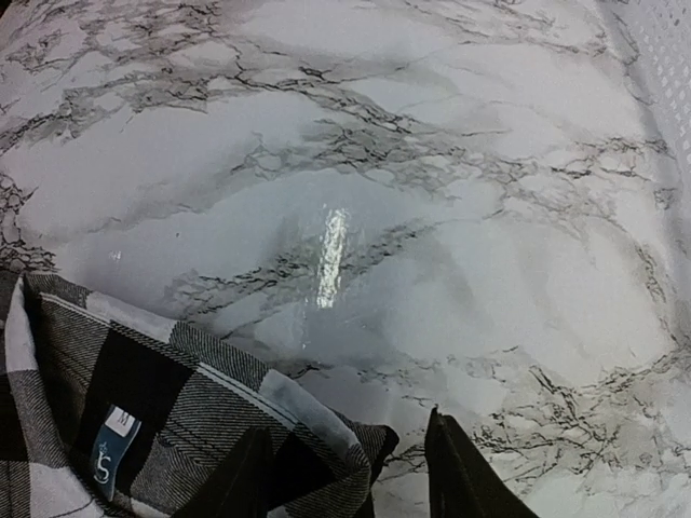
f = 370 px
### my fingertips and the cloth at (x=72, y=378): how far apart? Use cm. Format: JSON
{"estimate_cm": 10.5}

